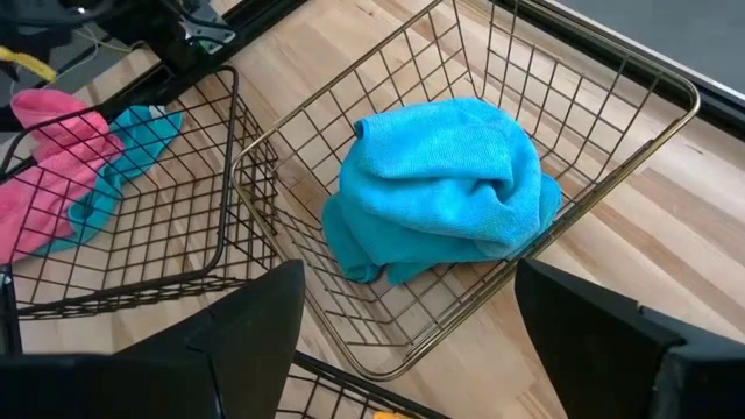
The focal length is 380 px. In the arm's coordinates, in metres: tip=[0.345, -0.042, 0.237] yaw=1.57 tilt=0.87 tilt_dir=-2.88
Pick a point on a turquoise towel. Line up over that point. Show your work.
Turquoise towel: pixel (448, 198)
Going straight down, the gripper lands at: (472, 359)
Offset right in the image ≈ -0.001 m
Offset up in the image ≈ 0.108 m
Image right, in the arm's axes = (cos(yaw), sin(yaw)) = (cos(1.57), sin(1.57)) = (0.001, 1.000)
Image up, in the arm's axes = (-sin(yaw), cos(yaw)) = (-1.000, 0.001)
Move = offset right · image right + offset up · image up = -0.001 · (0.001, 1.000) + 0.108 · (-1.000, 0.001) = (-0.108, -0.001) m
Target = tip + move = (0.345, -0.042) + (-0.108, -0.001) = (0.237, -0.043) m
Length of the move = √((-0.108)² + (-0.001)²) = 0.108 m
Lined up already (within 0.02 m)? 0.108 ≥ 0.02, so no
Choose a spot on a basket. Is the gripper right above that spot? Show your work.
Basket: pixel (467, 50)
Going straight down, the gripper lands at: (472, 359)
Offset right in the image ≈ 0.032 m
Offset up in the image ≈ 0.357 m
Image right, in the arm's axes = (cos(yaw), sin(yaw)) = (cos(1.57), sin(1.57)) = (0.001, 1.000)
Image up, in the arm's axes = (-sin(yaw), cos(yaw)) = (-1.000, 0.001)
Move = offset right · image right + offset up · image up = 0.032 · (0.001, 1.000) + 0.357 · (-1.000, 0.001) = (-0.357, 0.032) m
Target = tip + move = (0.345, -0.042) + (-0.357, 0.032) = (-0.012, -0.010) m
Length of the move = √((-0.357)² + 0.032²) = 0.358 m
Lined up (within 0.02 m)? 0.358 ≥ 0.02, so no
